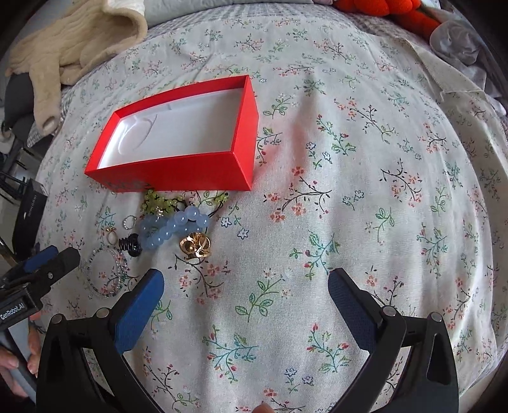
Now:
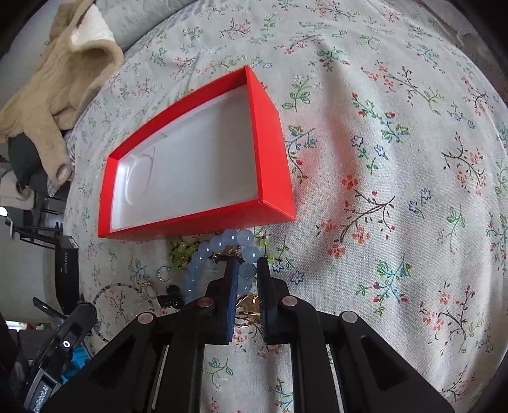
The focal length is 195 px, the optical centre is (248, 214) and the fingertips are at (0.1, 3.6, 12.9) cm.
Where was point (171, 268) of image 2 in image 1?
[137, 218]
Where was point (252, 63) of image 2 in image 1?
[251, 75]
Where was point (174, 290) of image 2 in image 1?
[134, 238]
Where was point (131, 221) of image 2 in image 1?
[119, 165]
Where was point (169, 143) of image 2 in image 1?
[169, 115]
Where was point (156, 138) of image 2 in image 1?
[160, 108]
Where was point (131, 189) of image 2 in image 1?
[124, 144]
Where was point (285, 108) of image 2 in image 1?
[265, 115]
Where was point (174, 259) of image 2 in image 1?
[147, 208]
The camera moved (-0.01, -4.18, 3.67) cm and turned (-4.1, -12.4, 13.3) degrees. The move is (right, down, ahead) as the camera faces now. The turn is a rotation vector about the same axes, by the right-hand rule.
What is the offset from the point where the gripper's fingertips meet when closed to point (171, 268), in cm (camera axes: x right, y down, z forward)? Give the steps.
In image 1: (137, 218)
Lens distortion: significant, but it mostly cancels in the depth
With the camera's turn undone = (137, 218) rotated by (4.1, 12.4, -13.3) degrees = (189, 223)
Parallax in y = 223 - 268 = -45 px
Pixels from centre = 223 - 214 = 9 px
Depth = (focal length · move down - pixels from centre · move ahead) / parallax = (195 · (-4.18) - 9 · 3.67) / (-45) = (-815.1 - 33.03) / (-45) = -848.13 / (-45) = 18.8 cm
Right of the camera ≈ -8.1 cm
Down from the camera ≈ 5.7 cm
From the fingertips = (right, down, depth) - fingertips = (-8.1, 5.7, 18.8) - (0.1, 3.6, 12.9) = (-8.2, 2.1, 5.9) cm
Between the fingers? no
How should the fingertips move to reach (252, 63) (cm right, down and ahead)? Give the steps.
In image 1: (251, 75)
Lens distortion: significant, but it mostly cancels in the depth
With the camera's turn undone = (251, 75) rotated by (4.1, 12.4, -13.3) degrees = (259, 50)
Parallax in y = 50 - 63 = -13 px
Pixels from centre = 50 - 214 = -164 px
Depth = (focal length · move down - pixels from centre · move ahead) / parallax = (195 · (-4.18) - (-164) · 3.67) / (-13) = (-815.1 - (-601.88)) / (-13) = -213.22 / (-13) = 16.4 cm
Right of the camera ≈ 0.4 cm
Down from the camera ≈ -16.2 cm
From the fingertips = (right, down, depth) - fingertips = (0.4, -16.2, 16.4) - (0.1, 3.6, 12.9) = (0.3, -19.8, 3.5) cm
Between the fingers? no
